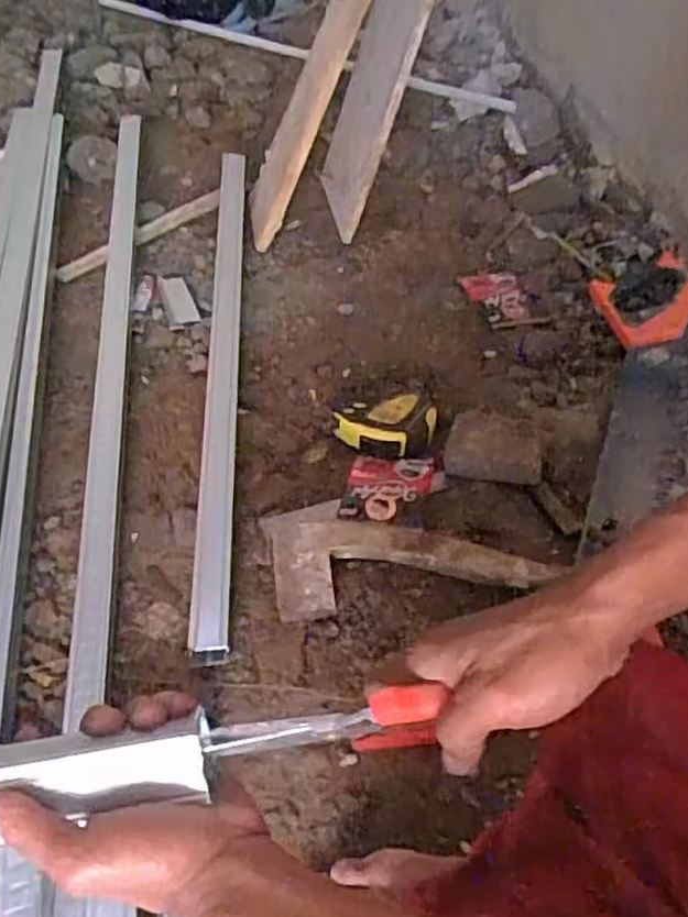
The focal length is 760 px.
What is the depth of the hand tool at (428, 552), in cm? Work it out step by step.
Opposite edges: (277, 608), (563, 567)
Actual span parallel to the image plane ≈ 28.8 cm
Apparent span = √((563 - 277)² + (608 - 567)²) = 289 px
Depth = focal length × actual span / apparent span = 760 × 28.8 / 289 = 75.7 cm
